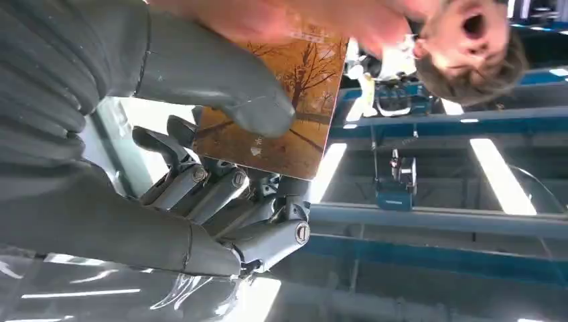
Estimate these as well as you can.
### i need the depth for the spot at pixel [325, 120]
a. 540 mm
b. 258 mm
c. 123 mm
c

